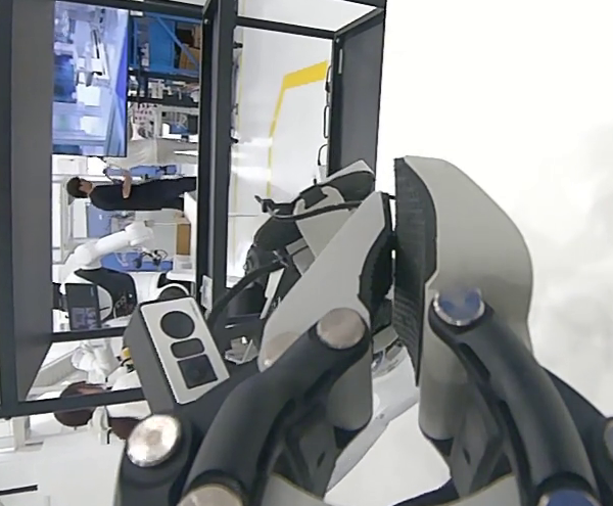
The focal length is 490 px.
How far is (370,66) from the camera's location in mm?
1126

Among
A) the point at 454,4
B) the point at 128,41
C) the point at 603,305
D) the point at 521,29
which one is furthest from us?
the point at 128,41

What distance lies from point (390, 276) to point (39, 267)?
1027 millimetres

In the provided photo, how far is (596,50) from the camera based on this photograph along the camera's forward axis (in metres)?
0.273

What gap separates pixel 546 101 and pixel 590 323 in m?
0.156

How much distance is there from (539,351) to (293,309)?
0.311 meters

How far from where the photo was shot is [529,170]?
344 millimetres

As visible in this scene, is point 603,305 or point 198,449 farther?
point 603,305

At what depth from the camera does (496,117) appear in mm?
377

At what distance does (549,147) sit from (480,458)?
302mm

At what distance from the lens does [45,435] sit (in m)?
4.967

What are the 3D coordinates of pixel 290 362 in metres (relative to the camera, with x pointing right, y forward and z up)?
(-0.002, 0.084, -0.017)

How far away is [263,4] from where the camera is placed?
3660mm

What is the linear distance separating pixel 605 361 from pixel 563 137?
0.486 feet

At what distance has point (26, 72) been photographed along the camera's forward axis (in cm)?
87.8

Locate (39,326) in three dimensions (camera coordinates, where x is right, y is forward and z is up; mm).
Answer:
(-471, 1018, -127)

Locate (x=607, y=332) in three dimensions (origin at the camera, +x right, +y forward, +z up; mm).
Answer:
(185, 290, -55)

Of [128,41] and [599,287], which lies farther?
[128,41]

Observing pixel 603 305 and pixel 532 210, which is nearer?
pixel 603 305

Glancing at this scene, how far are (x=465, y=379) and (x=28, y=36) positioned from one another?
1.025 m

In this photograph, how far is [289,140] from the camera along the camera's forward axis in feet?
10.698

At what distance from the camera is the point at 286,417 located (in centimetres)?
7.8

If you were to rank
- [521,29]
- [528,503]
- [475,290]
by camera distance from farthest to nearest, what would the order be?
[521,29], [475,290], [528,503]
